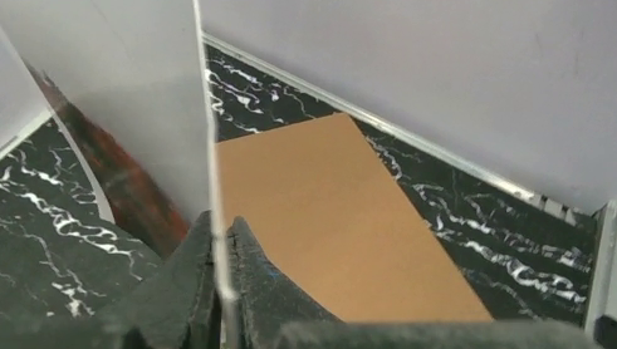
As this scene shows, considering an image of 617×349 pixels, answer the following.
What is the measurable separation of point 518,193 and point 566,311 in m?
0.175

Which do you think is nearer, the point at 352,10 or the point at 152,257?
the point at 152,257

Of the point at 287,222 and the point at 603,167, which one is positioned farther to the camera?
the point at 603,167

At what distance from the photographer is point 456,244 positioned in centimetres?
72.2

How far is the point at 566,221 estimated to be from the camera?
786 millimetres

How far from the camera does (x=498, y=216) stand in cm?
76.5

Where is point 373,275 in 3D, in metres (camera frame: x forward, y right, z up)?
(0.664, 0.074, -0.119)

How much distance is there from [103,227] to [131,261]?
0.186ft

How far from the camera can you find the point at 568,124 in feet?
2.469

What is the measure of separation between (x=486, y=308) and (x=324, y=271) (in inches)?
7.65

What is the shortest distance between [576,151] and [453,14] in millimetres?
251

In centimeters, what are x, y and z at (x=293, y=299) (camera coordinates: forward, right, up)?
(8.8, -0.3, -2.0)

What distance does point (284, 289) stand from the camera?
9.2 cm

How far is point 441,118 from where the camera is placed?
2.713 ft

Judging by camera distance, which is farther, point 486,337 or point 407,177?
point 407,177

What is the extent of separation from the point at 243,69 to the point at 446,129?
1.046 feet

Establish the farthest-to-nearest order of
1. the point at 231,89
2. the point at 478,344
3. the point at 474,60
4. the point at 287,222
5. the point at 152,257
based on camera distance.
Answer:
the point at 231,89 > the point at 474,60 > the point at 287,222 > the point at 152,257 > the point at 478,344

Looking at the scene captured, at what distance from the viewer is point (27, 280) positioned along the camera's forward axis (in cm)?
56.0

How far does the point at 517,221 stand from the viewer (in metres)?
0.766

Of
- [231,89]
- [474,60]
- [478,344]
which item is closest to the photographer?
[478,344]

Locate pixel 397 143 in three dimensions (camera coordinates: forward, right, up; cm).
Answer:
(80.9, 12.5, 4.5)

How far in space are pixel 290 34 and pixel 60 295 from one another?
506mm

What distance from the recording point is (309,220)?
0.691 meters
